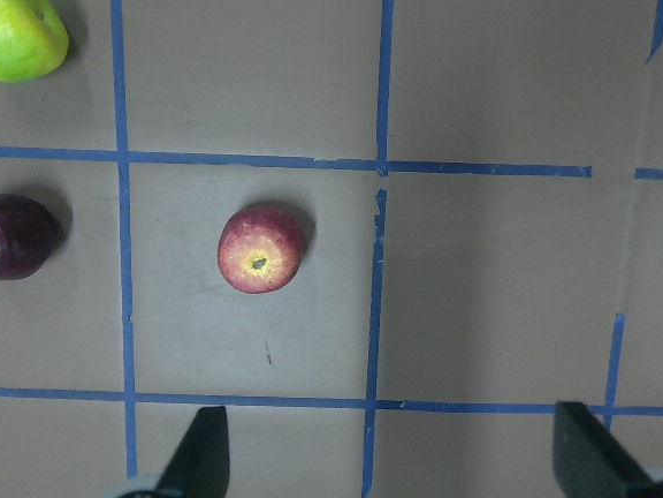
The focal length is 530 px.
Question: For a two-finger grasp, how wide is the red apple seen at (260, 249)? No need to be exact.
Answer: 7 centimeters

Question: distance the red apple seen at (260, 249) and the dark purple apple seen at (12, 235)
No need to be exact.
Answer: 21 centimeters

